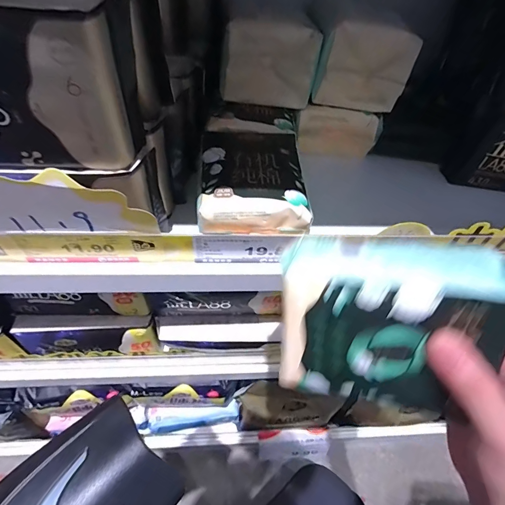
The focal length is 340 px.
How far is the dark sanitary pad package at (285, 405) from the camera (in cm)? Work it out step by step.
Edges: (240, 405), (343, 403)
Real size ≈ 17.7 cm
Size in pixels = sqrt((343 - 240)^2 + (405 - 403)^2) = 103 px
Distance from the camera = focal length * real size / size in pixels = 340 * 17.7 / 103 = 58.4 cm
